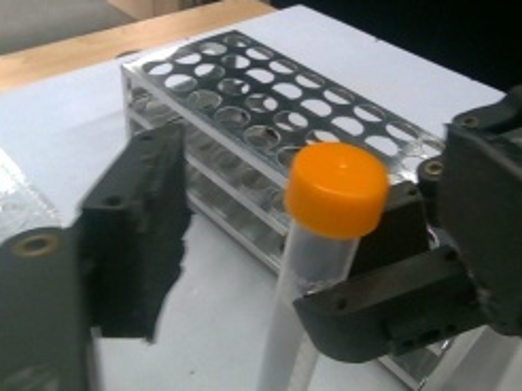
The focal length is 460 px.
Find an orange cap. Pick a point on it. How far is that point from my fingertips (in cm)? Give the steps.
Where the fingertips would meet: at (306, 181), depth ≈ 11.4 cm
Orange cap: at (338, 188), depth ≈ 9.4 cm
Ahead = object depth - fingertip depth = 9.4 - 11.4 = -2.0 cm
Right of the fingertips ≈ 0.5 cm
Down from the fingertips ≈ 0.0 cm
Total distance = √(ahead² + right² + down²) = √((-2.0)² + 0.5² + 0.0²) = 2.1 cm
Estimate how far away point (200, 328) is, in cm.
23.5
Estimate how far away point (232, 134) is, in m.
0.245
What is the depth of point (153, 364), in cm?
21.7
